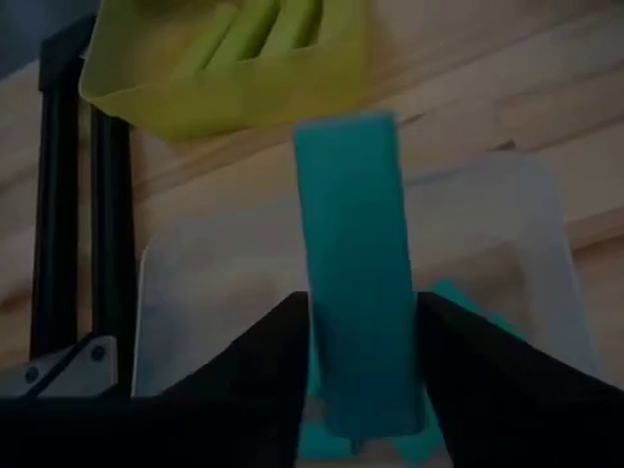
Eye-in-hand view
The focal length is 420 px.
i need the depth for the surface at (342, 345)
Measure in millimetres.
95mm
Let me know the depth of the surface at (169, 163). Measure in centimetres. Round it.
32cm
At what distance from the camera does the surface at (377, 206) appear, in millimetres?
92mm
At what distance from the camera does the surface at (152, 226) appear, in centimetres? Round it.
30cm
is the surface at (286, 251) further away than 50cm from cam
no
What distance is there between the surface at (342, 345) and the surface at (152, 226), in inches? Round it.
10in
